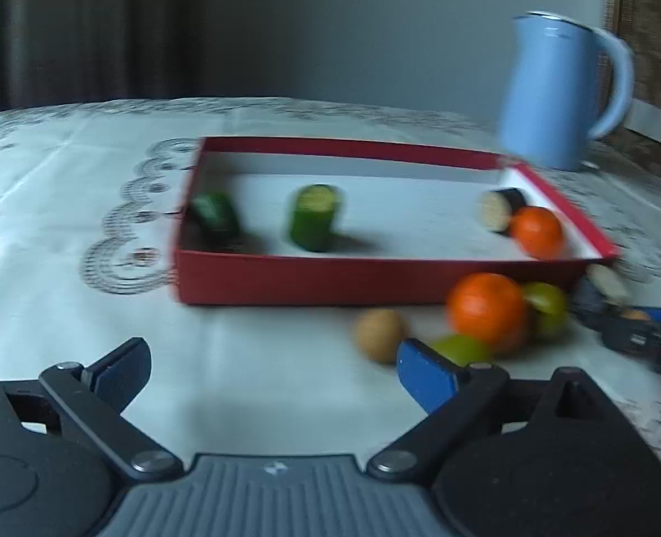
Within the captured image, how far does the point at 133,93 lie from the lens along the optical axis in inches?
39.00

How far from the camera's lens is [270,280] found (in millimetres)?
206

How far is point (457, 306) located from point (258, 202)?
17.7 centimetres

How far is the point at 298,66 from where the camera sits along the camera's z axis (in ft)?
3.84

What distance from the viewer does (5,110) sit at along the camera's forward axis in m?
0.58

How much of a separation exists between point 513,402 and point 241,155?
0.32 meters

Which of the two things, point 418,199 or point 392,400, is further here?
point 418,199

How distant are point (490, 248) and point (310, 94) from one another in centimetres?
106.7

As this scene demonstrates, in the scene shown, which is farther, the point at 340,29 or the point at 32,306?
the point at 340,29

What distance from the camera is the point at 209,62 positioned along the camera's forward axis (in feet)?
3.95

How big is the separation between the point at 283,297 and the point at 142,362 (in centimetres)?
9.7

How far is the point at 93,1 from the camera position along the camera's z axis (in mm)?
680

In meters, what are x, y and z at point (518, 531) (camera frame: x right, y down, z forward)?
(0.028, 0.037, 0.045)

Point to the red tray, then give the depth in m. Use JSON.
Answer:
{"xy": [342, 279], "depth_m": 0.212}

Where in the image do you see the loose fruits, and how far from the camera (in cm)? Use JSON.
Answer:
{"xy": [487, 312], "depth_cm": 19.6}

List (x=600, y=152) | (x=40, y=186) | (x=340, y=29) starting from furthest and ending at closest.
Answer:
(x=340, y=29) → (x=600, y=152) → (x=40, y=186)

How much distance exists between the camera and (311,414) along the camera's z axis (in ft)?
0.55

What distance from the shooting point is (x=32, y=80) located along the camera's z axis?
0.60 metres

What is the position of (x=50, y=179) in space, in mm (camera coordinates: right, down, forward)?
(-258, -81, 314)
